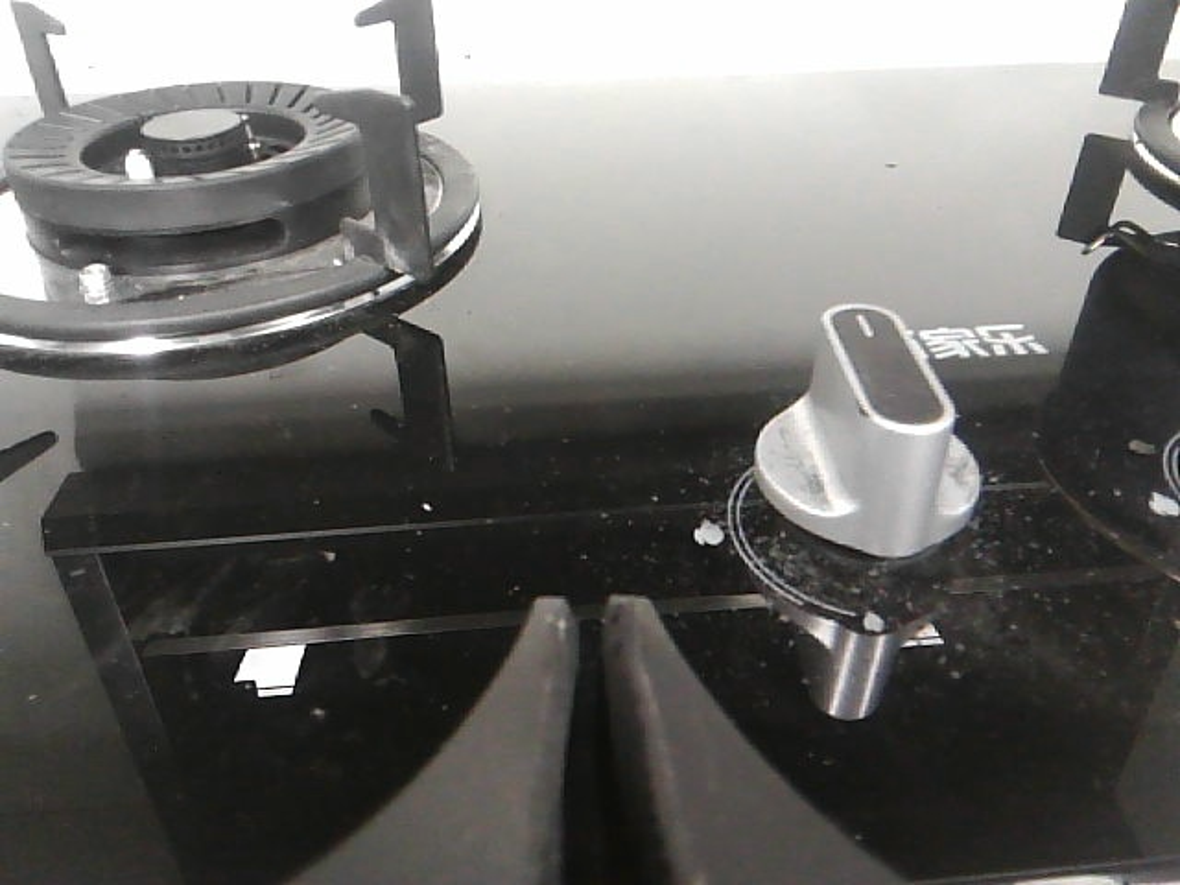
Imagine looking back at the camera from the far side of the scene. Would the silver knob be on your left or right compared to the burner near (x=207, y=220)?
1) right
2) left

2)

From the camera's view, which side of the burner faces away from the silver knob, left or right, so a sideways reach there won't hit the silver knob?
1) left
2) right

1)

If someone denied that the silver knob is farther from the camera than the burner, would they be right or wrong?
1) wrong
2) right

2)

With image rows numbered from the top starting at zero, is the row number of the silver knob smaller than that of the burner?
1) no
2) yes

1)

